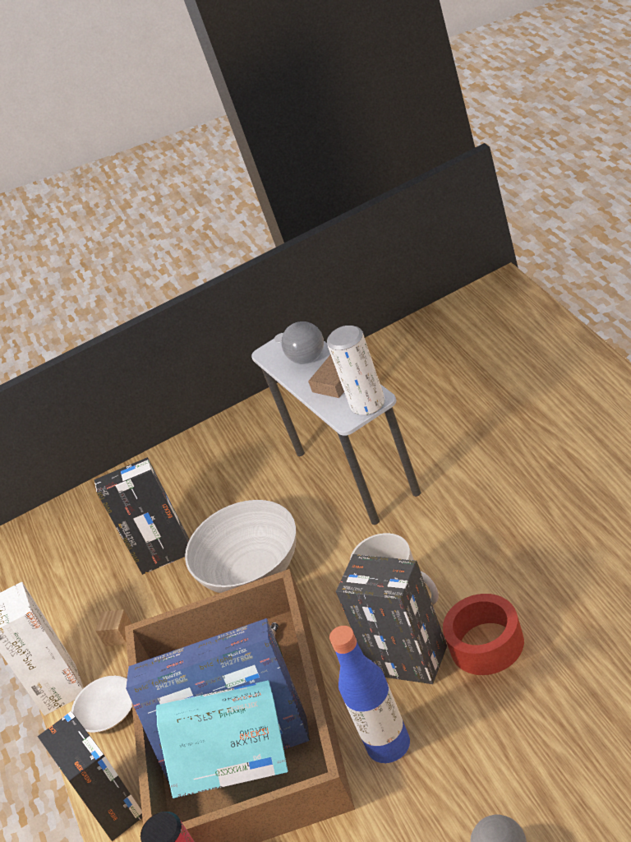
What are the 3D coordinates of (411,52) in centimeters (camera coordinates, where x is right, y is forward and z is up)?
(19.1, 263.8, 73.4)

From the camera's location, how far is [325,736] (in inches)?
67.41

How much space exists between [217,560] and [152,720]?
0.394 meters

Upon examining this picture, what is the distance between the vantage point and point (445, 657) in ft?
6.060

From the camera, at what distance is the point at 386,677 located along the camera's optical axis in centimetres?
184.8

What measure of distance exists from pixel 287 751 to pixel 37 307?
2646mm

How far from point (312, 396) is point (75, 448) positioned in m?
0.529

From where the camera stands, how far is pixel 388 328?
2.453 metres

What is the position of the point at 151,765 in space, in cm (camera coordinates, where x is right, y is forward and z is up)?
(-22.1, 178.8, -46.5)

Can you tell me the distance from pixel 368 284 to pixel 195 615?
0.739m

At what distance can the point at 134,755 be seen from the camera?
1.878 metres

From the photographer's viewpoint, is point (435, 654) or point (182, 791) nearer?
point (182, 791)

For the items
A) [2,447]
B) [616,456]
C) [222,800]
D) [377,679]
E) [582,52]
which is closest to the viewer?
[377,679]

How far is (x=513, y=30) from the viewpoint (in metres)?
4.647

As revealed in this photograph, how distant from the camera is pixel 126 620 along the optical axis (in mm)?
2054

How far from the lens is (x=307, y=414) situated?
2333 millimetres

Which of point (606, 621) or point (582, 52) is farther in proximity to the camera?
point (582, 52)
